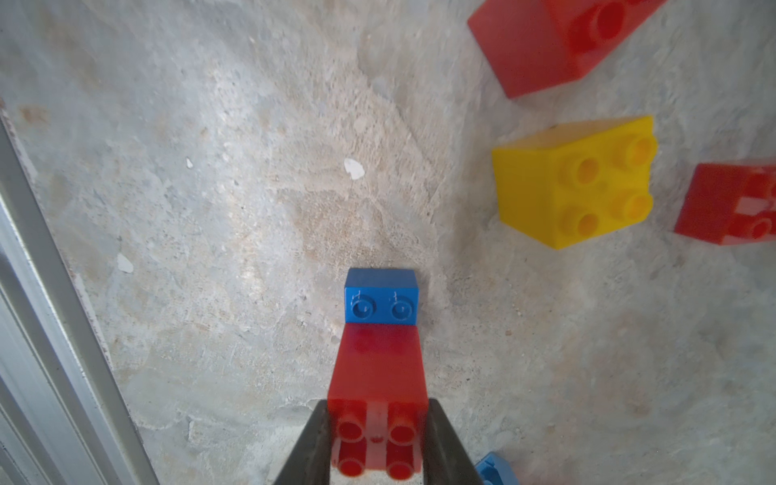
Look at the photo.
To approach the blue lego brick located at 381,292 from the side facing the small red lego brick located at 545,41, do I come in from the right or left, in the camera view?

Right.

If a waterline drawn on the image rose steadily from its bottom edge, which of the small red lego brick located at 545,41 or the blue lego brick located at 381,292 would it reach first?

The blue lego brick.

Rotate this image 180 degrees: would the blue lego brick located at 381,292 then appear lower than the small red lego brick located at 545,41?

No.

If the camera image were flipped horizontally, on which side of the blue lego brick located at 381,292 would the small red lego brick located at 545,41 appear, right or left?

Left.

